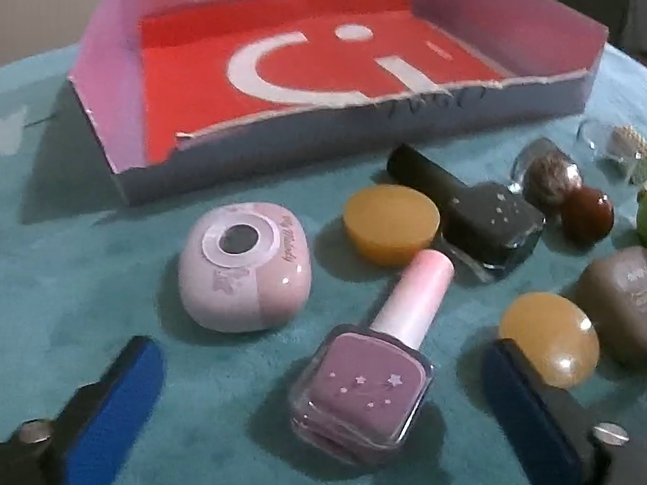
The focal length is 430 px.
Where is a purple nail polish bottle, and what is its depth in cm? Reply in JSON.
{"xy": [357, 400], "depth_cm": 10.5}
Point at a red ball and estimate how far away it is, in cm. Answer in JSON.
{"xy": [585, 211], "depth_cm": 16.3}
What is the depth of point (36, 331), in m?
0.14
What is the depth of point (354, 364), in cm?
11.3
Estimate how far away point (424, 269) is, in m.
0.14
